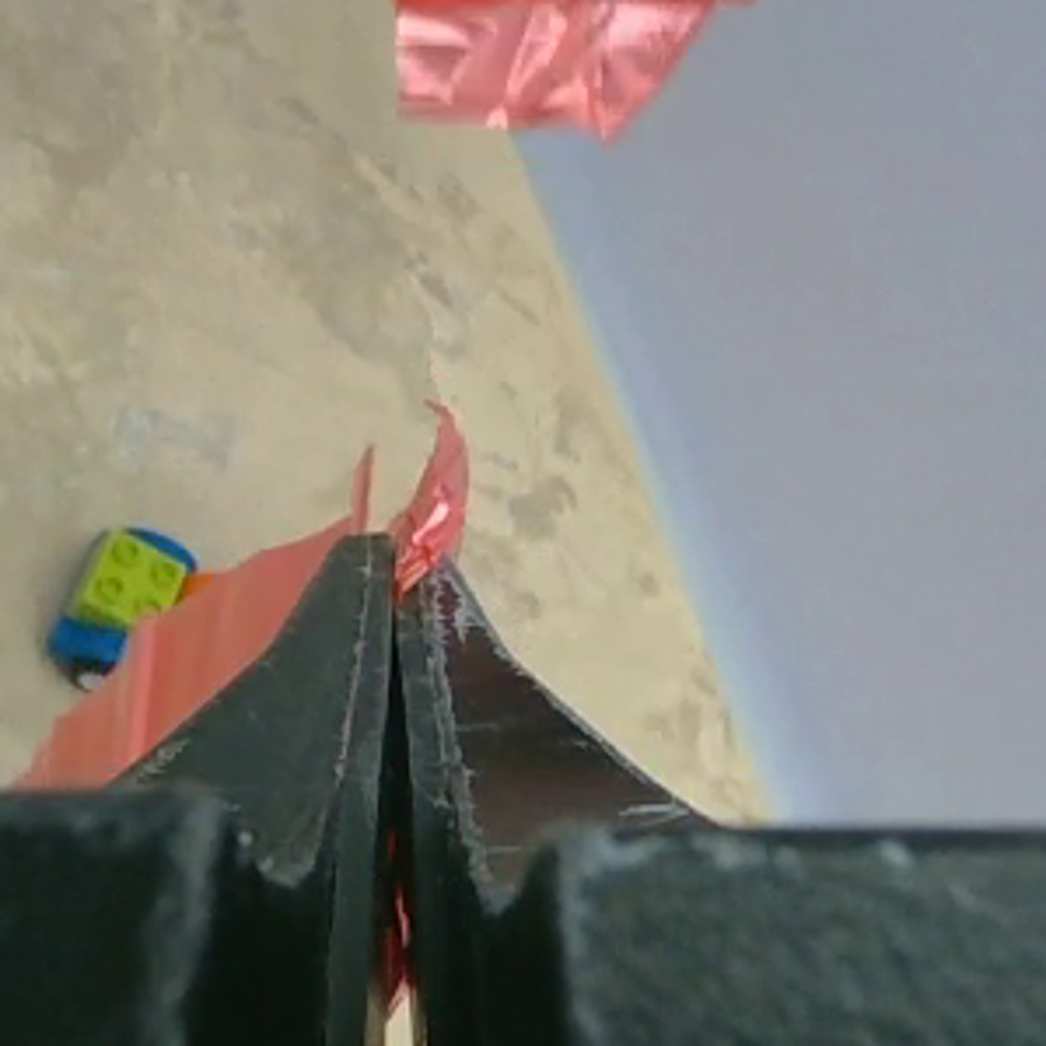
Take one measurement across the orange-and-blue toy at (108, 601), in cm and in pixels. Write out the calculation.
True span ≈ 6.1 cm
Edges: (53, 660), (169, 538)
Apparent span = √((169 - 53)² + (660 - 538)²) = 168 px
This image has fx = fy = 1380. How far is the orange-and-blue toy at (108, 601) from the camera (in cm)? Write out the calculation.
Depth = focal length · true span / apparent span = 1380 · 6.1 / 168 = 50.1 cm
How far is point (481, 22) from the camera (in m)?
0.421
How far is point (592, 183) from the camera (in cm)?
80.2
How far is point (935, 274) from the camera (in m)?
0.637
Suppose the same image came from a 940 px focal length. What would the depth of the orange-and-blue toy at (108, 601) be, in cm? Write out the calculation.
Depth = focal length · true span / apparent span = 940 · 6.1 / 168 = 34.1 cm
